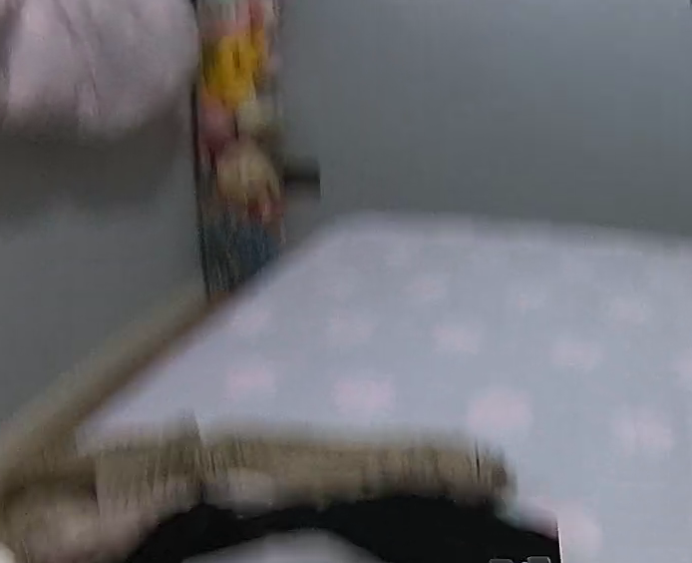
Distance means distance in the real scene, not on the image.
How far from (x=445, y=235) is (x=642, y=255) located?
0.360m

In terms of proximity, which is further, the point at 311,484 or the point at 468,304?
the point at 468,304

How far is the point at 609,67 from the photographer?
186.4 centimetres

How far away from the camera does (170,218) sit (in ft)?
7.000

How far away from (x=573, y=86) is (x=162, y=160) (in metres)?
1.159

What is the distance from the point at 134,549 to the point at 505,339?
0.590 m

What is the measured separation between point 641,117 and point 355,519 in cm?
167.3

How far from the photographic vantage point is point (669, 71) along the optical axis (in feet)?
5.935

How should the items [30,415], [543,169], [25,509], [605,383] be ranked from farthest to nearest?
[543,169] > [30,415] > [605,383] > [25,509]

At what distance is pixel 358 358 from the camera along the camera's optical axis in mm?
898

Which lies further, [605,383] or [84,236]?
[84,236]

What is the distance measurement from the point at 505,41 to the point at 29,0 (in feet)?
4.053

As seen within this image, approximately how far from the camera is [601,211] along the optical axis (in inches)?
77.46

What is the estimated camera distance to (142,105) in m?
1.739

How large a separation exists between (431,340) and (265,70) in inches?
55.63

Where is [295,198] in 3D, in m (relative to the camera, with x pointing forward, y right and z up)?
(2.330, -0.163, 0.262)

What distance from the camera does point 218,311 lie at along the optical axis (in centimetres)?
230.5

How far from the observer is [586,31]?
6.105 ft

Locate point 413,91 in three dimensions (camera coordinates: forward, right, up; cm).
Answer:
(208.0, 17.5, 54.7)

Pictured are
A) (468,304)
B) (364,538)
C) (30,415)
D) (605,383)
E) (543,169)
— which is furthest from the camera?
(543,169)

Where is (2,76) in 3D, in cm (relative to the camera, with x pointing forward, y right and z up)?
(128.7, -67.6, 40.7)

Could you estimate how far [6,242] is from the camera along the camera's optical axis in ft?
5.008

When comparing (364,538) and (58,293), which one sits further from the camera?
(58,293)
